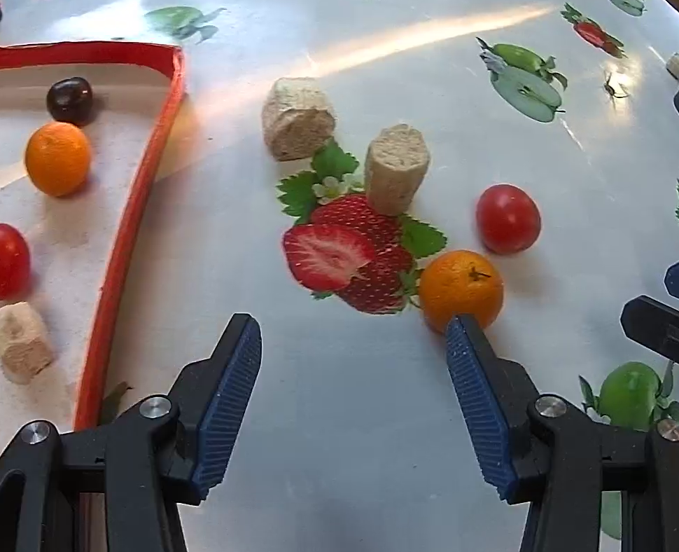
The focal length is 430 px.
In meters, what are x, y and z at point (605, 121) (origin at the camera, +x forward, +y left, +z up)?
(0.266, -0.202, 0.110)

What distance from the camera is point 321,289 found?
7.13 inches

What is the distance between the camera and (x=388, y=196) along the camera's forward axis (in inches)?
7.31

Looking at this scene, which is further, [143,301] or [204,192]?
[204,192]

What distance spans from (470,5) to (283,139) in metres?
0.251

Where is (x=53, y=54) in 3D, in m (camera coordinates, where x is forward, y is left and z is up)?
(0.189, 0.173, 0.123)

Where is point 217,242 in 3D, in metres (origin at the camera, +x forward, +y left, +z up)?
(0.183, 0.053, 0.014)

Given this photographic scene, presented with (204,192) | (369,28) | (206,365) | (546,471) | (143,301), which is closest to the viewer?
(546,471)

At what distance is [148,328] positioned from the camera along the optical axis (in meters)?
0.162

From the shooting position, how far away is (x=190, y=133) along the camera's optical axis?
207 millimetres

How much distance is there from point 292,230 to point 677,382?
0.224 meters

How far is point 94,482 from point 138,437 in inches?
0.62

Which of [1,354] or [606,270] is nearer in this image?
[1,354]

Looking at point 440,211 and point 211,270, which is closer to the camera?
point 211,270

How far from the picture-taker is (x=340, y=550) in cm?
13.6

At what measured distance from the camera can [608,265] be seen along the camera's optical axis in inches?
8.16

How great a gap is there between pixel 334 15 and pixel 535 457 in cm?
30.0

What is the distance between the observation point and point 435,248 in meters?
0.197

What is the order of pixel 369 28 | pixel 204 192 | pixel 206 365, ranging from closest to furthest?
pixel 206 365, pixel 204 192, pixel 369 28

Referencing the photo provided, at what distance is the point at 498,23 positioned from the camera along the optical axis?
0.303 metres

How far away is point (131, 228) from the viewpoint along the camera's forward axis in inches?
6.18

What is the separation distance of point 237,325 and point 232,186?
10.3 cm

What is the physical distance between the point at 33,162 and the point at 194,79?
0.111m
